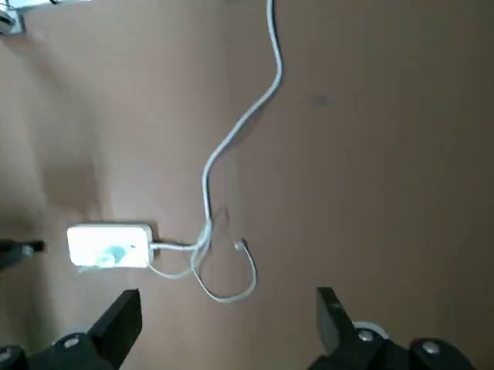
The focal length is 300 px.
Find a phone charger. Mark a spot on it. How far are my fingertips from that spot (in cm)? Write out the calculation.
Where the fingertips would meet: pixel (231, 290), depth ~ 15.6 cm
Phone charger: pixel (103, 246), depth ~ 64.1 cm
Forward = object depth - fingertip depth = 64.1 - 15.6 = 48.5 cm
Right of the fingertips ~ -30.2 cm
Down from the fingertips ~ 7.5 cm
Total distance = sqrt(forward**2 + right**2 + down**2) = sqrt(48.5**2 + (-30.2)**2 + 7.5**2) = 57.6 cm
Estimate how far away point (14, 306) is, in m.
0.724
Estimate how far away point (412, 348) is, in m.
0.094
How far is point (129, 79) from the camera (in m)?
0.605
